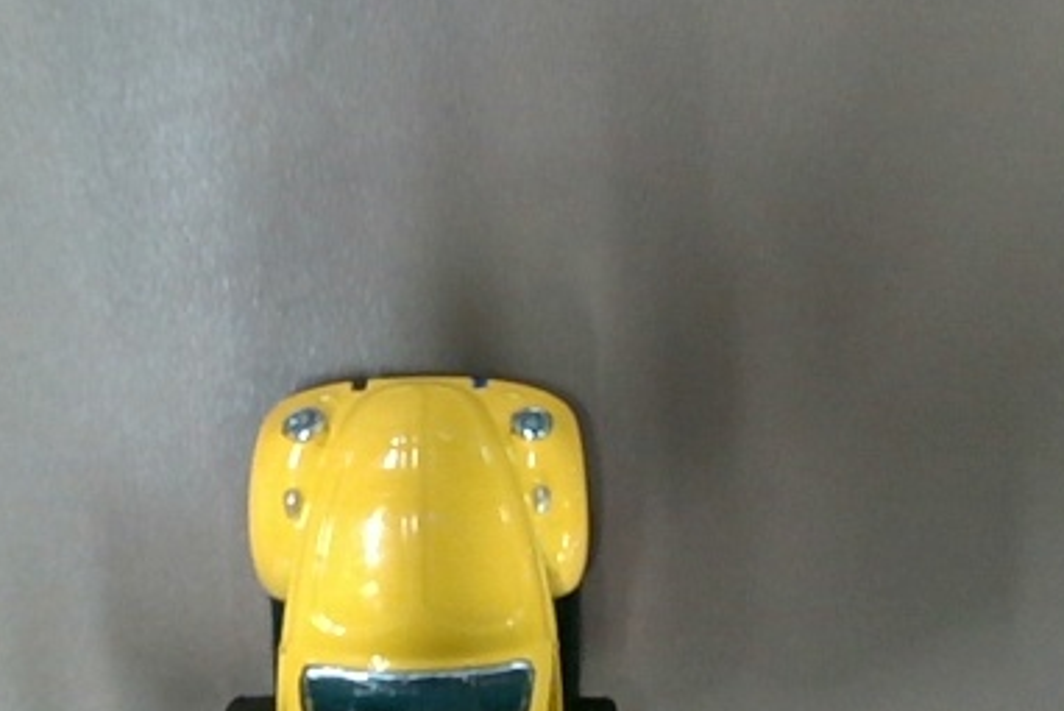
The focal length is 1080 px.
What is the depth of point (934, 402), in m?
0.159
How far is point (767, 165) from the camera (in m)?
0.154
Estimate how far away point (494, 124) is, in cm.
15.2
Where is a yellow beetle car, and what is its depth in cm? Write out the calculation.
Pixel: (419, 514)
Opposite edges: (277, 690), (564, 690)
Apparent size = 564 - 277 = 287 px
Actual size ≈ 3.8 cm
Distance from the camera = focal length × actual size / apparent size = 1080 × 3.8 / 287 = 14.3 cm
